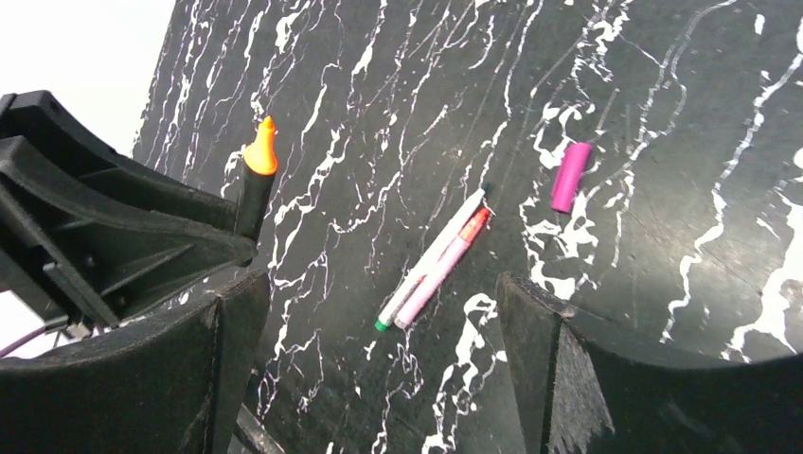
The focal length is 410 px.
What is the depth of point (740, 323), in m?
0.20
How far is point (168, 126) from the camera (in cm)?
53.5
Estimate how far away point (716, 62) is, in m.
0.22
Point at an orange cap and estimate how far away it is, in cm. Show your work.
Pixel: (260, 156)
Edge pixels: (259, 126), (260, 174)
Apparent size = sqrt((260 - 259)^2 + (174 - 126)^2) = 48 px
Actual size ≈ 2.5 cm
Depth = focal length * actual size / apparent size = 410 * 2.5 / 48 = 21.4 cm
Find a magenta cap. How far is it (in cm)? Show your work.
Pixel: (576, 156)
Edge pixels: (558, 211), (580, 143)
Apparent size = sqrt((580 - 558)^2 + (211 - 143)^2) = 71 px
Actual size ≈ 4.2 cm
Depth = focal length * actual size / apparent size = 410 * 4.2 / 71 = 24.3 cm
